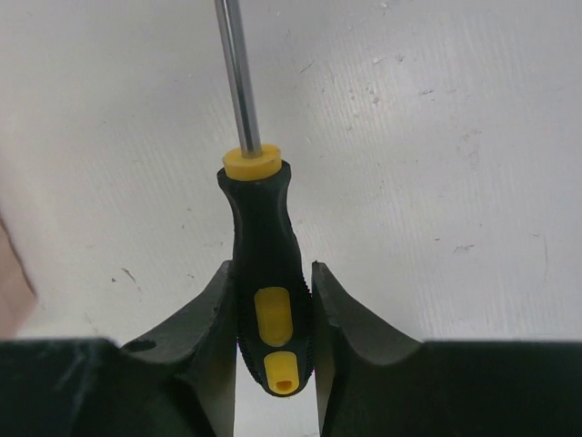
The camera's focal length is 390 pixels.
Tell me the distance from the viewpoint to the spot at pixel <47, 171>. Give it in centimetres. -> 31.2
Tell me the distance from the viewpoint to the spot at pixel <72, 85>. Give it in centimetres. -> 28.9
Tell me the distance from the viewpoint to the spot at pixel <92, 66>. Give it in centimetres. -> 28.5
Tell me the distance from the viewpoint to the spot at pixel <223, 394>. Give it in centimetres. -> 8.9
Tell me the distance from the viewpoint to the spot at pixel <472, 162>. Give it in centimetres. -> 30.9
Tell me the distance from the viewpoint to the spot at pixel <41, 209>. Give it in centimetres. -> 32.4
